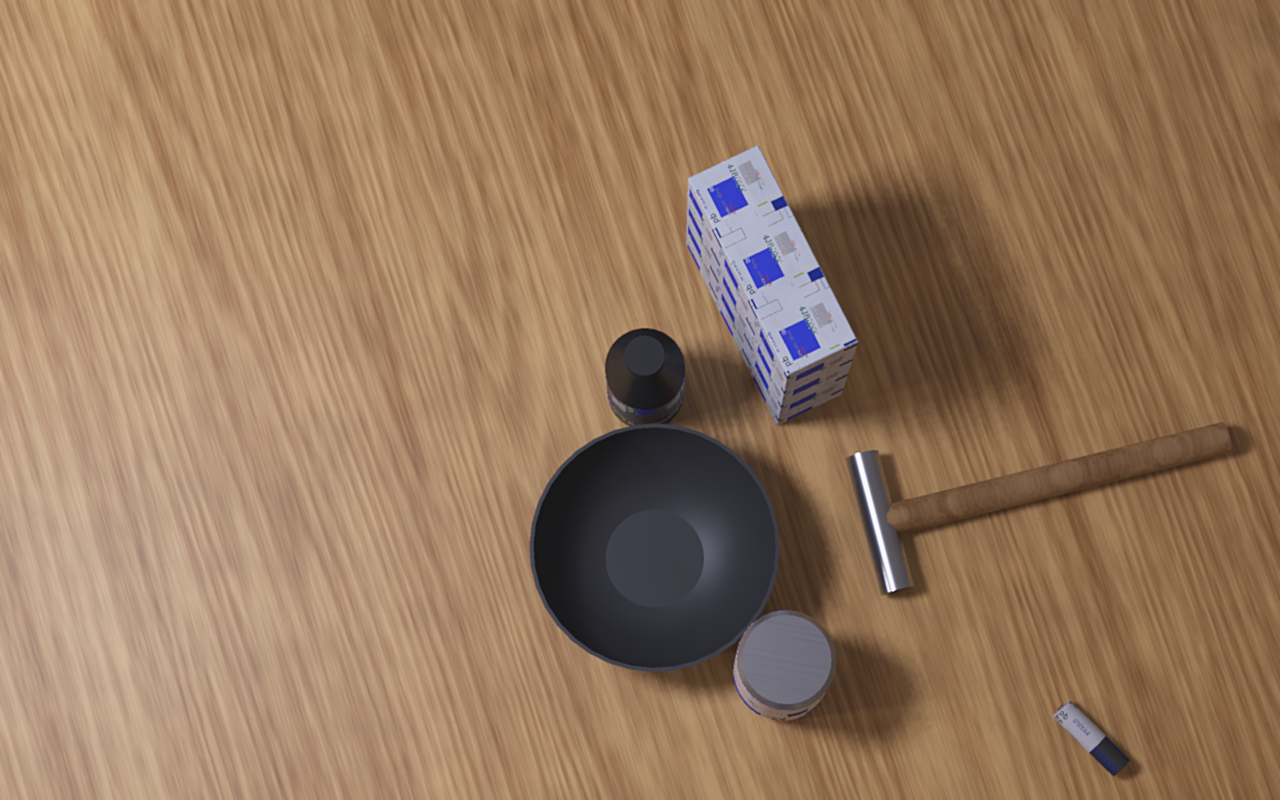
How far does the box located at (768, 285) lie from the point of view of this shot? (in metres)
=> about 2.21 m
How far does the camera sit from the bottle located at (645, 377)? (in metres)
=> about 2.27 m
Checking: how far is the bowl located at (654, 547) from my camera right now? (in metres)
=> about 2.38 m
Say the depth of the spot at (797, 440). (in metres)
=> about 2.40 m
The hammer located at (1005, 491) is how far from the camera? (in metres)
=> about 2.37 m
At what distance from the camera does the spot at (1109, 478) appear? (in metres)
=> about 2.37 m
